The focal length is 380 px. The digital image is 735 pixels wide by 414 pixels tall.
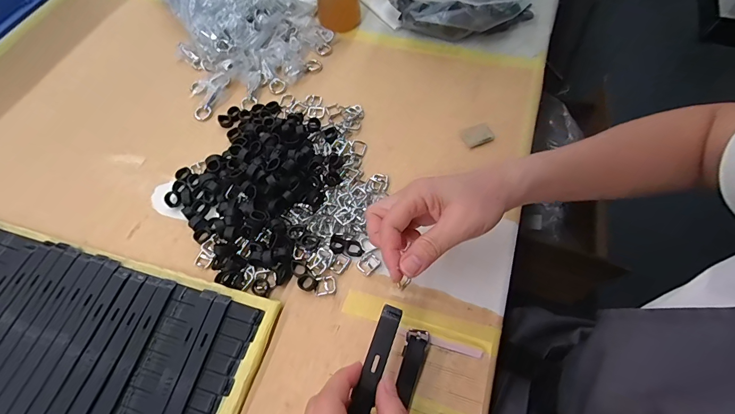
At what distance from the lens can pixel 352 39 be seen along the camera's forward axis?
575 millimetres

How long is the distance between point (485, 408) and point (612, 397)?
0.112 metres

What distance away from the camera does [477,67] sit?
0.531 metres

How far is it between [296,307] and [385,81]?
325 millimetres

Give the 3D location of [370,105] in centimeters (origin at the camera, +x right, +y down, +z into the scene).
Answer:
(0.5, -13.6, 50.7)

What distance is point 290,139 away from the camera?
458 millimetres

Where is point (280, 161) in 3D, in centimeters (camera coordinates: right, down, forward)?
(-9.8, -5.1, 42.8)

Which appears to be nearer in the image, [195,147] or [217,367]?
[217,367]

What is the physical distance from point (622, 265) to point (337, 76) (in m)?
0.799

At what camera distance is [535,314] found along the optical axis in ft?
1.712

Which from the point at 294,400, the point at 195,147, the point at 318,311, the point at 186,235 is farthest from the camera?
the point at 195,147

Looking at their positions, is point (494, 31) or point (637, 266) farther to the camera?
point (637, 266)

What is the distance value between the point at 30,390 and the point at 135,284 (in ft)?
0.387

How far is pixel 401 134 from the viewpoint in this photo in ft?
1.566

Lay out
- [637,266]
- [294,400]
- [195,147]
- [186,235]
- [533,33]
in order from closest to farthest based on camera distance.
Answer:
[294,400] < [186,235] < [195,147] < [533,33] < [637,266]

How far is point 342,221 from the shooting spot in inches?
16.28

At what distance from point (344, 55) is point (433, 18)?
0.446 feet

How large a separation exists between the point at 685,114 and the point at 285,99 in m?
0.447

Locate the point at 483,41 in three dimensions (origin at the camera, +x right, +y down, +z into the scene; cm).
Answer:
(17.0, -24.3, 55.8)

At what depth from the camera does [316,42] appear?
1.856ft

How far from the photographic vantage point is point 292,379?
13.57 inches

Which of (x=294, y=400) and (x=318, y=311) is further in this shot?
(x=318, y=311)

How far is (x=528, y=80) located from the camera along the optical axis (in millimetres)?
520
